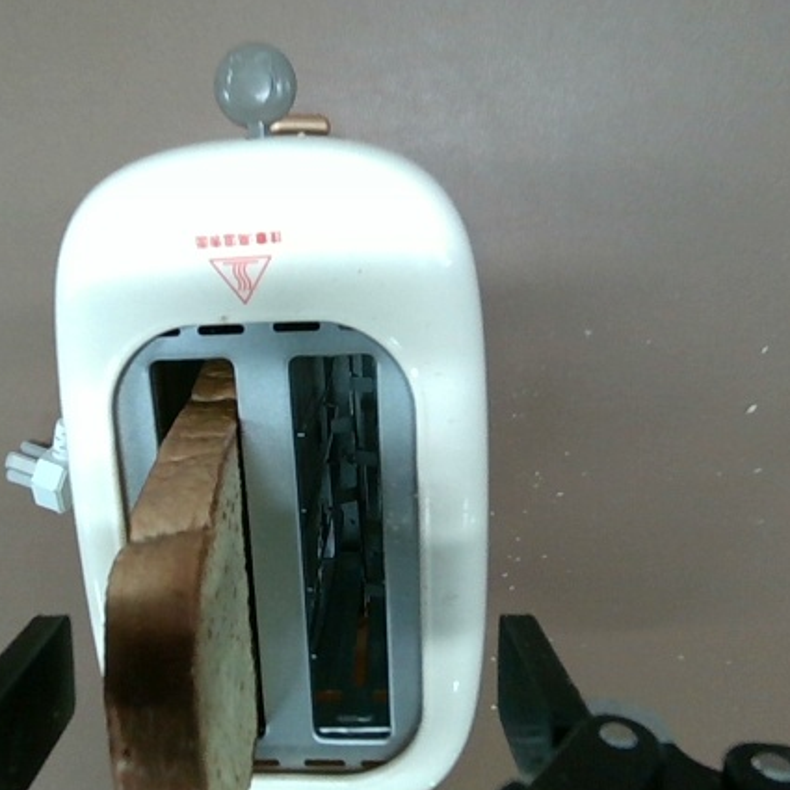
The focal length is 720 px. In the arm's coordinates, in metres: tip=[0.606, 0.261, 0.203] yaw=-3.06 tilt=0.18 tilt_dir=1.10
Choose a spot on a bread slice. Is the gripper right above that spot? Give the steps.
Bread slice: at (184, 621)
Where the gripper would land: (322, 498)
Error right in the image: about -0.020 m
Error up in the image: about 0.009 m, ignoring height (the point only appears below the landing spot because of the viewpoint)
Image right, in the arm's axes = (cos(yaw), sin(yaw)) = (cos(-3.06), sin(-3.06)) = (-0.997, -0.082)
Image up, in the arm's axes = (-sin(yaw), cos(yaw)) = (0.082, -0.997)
Move = error right * image right + error up * image up = -0.020 * (-0.997, -0.082) + 0.009 * (0.082, -0.997) = (0.021, -0.007) m
Target = tip + move = (0.606, 0.261) + (0.021, -0.007) = (0.627, 0.254) m
Distance to move = sqrt(0.021^2 + (-0.007)^2) = 0.022 m
Lined up (within 0.02 m)? 0.022 >= 0.02, so no
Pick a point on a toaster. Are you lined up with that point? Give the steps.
Toaster: at (272, 276)
Where the gripper would land: (322, 498)
Error right in the image: about -0.011 m
Error up in the image: about 0.074 m
Image right, in the arm's axes = (cos(yaw), sin(yaw)) = (cos(-3.06), sin(-3.06)) = (-0.997, -0.082)
Image up, in the arm's axes = (-sin(yaw), cos(yaw)) = (0.082, -0.997)
Move = error right * image right + error up * image up = -0.011 * (-0.997, -0.082) + 0.074 * (0.082, -0.997) = (0.017, -0.073) m
Target = tip + move = (0.606, 0.261) + (0.017, -0.073) = (0.623, 0.188) m
Distance to move = sqrt(0.017^2 + (-0.073)^2) = 0.075 m
Lined up (within 0.02 m)? 0.075 >= 0.02, so no
